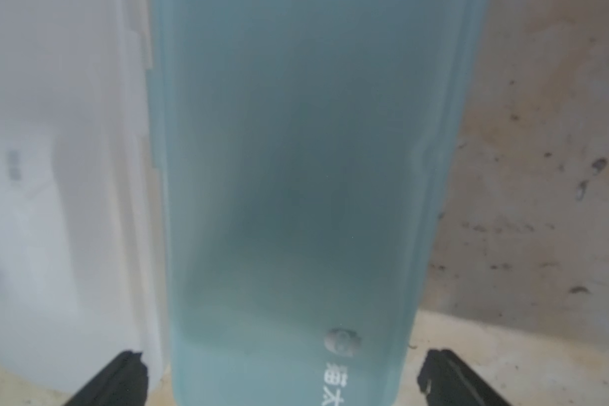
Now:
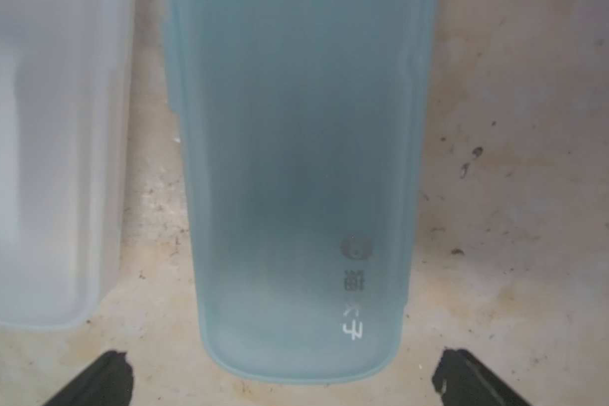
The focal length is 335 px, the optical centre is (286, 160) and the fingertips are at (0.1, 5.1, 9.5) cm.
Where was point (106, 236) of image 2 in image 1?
[160, 304]
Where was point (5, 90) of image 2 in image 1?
[45, 174]
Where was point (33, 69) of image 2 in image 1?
[67, 147]
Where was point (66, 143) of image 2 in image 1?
[109, 216]
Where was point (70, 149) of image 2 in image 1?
[113, 221]
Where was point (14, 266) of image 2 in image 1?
[81, 340]
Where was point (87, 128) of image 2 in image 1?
[129, 198]
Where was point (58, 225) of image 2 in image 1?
[114, 296]
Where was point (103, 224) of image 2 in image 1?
[155, 293]
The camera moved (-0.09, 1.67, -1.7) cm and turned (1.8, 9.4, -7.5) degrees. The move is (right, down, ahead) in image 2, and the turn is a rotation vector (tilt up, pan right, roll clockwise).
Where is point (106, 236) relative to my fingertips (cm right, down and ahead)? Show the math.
In image 1: (160, 304)
Lens distortion: small
With the camera's turn undone = (160, 304) rotated by (-1.8, -9.4, 7.5) degrees = (69, 306)
Parallax in y = 306 − 236 = 70 px
Pixels from centre = 306 − 160 = 146 px
Depth = (focal length × move down − pixels from centre × move ahead) ÷ parallax = (335 × 1.67 − 146 × (-1.7)) ÷ 70 = (559.45 − (-248.2)) ÷ 70 = 807.65 ÷ 70 = 11.5 cm
Right of the camera ≈ -6.2 cm
Down from the camera ≈ 2.4 cm
From the fingertips = (right, down, depth) − fingertips = (-6.2, 2.4, 11.5) − (0.1, 5.1, 9.5) = (-6.3, -2.7, 2.0) cm
Would the fingertips close on that exact spot? no
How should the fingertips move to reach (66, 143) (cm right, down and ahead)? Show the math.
In image 1: (109, 216)
Lens distortion: small
With the camera's turn undone = (109, 216) rotated by (-1.8, -9.4, 7.5) degrees = (23, 204)
Parallax in y = 204 − 143 = 61 px
Pixels from centre = 204 − 160 = 44 px
Depth = (focal length × move down − pixels from centre × move ahead) ÷ parallax = (335 × 1.67 − 44 × (-1.7)) ÷ 61 = (559.45 − (-74.8)) ÷ 61 = 634.25 ÷ 61 = 10.4 cm
Right of the camera = (x − centre x) × depth ÷ focal length = (66 − 286) × 10.4 ÷ 335 = -6.8 cm
Down from the camera = (y − centre y) × depth ÷ focal length = (143 − 160) × 10.4 ÷ 335 = -0.5 cm
From the fingertips = (right, down, depth) − fingertips = (-6.8, -0.5, 10.4) − (0.1, 5.1, 9.5) = (-6.9, -5.6, 0.9) cm
Would the fingertips close on that exact spot? no
